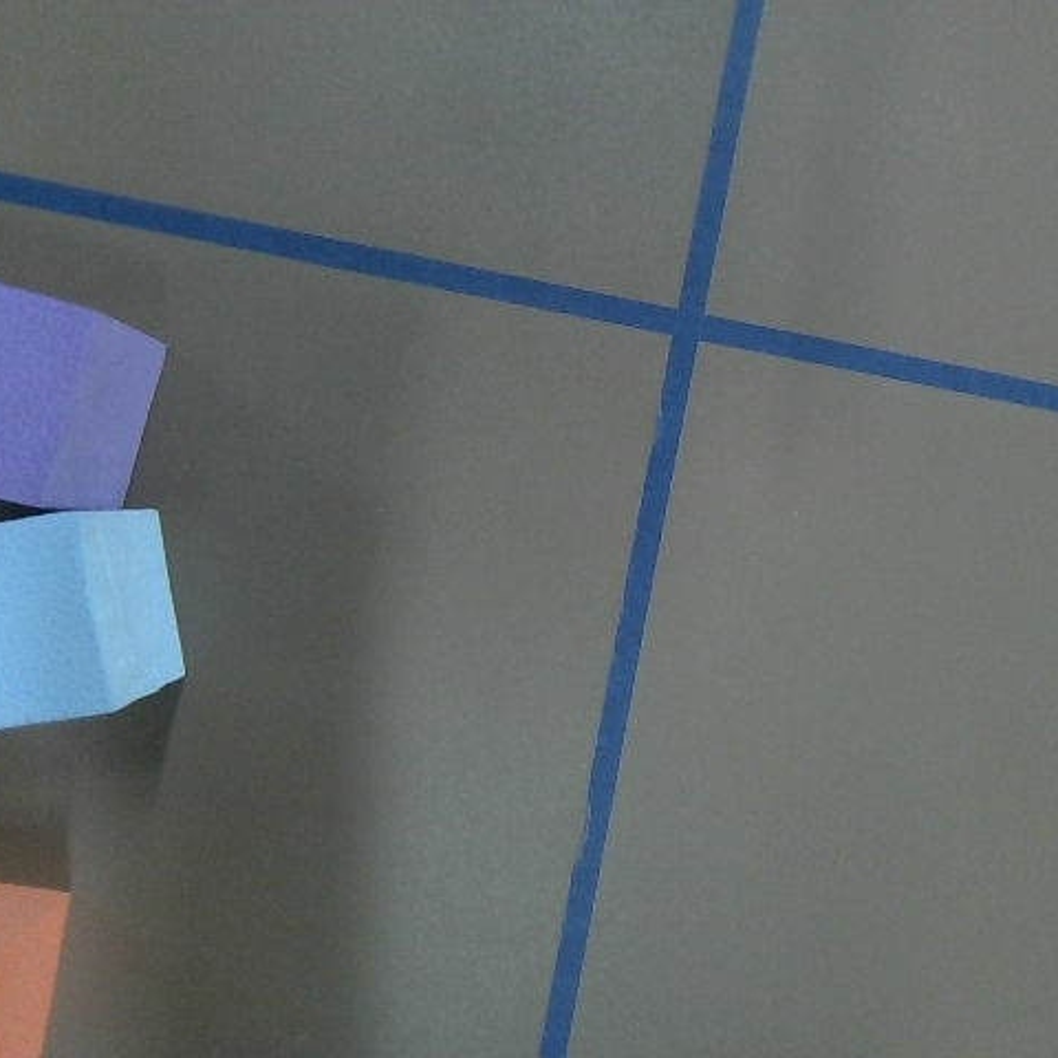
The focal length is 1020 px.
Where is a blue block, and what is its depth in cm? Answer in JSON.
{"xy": [45, 624], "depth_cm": 29.7}
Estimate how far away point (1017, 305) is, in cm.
39.2
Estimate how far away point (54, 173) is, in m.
0.35
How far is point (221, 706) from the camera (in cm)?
36.2
